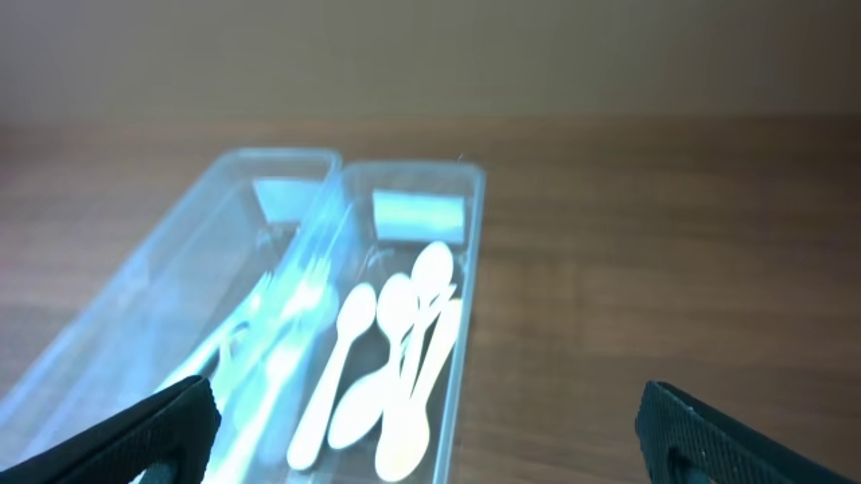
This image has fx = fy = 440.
[request] What forward distance along the gripper's axis separates the fingertips from the thin white plastic spoon @ (357, 414) in millimetres? Tell me briefly.
[reply] I'd say 165 millimetres.
[request] How far must I translate sideways so my jaws align with the thin white plastic spoon @ (357, 414) in millimetres? Tell me briefly.
[reply] 52 millimetres left, approximately.
[request] What vertical offset, in the gripper frame, lies between the thin white plastic spoon @ (357, 414) and the gripper's approach axis in millimetres? Tell me briefly.
[reply] Offset is 177 millimetres down.
